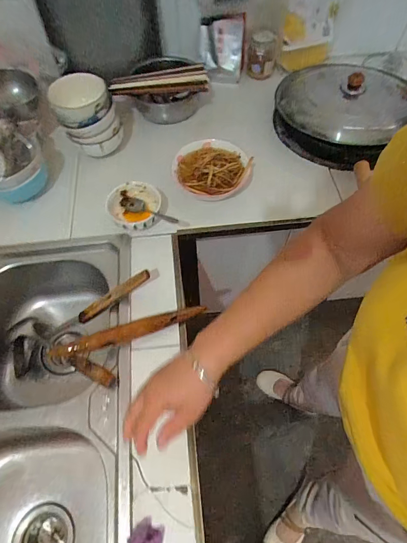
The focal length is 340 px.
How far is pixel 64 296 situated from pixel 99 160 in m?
0.338

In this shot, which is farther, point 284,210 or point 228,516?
point 228,516

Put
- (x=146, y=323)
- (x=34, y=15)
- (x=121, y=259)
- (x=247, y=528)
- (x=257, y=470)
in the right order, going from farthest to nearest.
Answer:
(x=257, y=470)
(x=247, y=528)
(x=34, y=15)
(x=121, y=259)
(x=146, y=323)

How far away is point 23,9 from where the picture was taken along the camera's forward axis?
2.754 feet

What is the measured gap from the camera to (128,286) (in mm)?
615

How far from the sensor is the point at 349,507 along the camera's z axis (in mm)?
638

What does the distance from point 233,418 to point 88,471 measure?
0.638 m

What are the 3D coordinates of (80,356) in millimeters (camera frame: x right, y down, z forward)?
(-214, 148, 588)

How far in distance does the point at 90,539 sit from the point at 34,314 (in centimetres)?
46.9

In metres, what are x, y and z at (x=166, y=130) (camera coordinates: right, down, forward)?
(-0.100, -0.383, 0.916)

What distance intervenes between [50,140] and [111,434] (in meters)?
0.632

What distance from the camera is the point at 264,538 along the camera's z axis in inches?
40.09

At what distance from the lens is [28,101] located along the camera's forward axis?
0.767 metres

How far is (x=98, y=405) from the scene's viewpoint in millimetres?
548

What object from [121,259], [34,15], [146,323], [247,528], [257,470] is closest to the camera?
[146,323]

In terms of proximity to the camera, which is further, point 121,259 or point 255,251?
point 255,251

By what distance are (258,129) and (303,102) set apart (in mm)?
224

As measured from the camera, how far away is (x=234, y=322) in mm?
411

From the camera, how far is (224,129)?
1.044 m

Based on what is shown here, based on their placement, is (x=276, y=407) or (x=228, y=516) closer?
(x=228, y=516)

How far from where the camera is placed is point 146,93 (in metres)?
0.842

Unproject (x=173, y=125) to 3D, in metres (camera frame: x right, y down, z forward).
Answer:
(-0.080, -0.391, 0.903)

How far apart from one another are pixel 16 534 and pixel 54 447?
146 mm
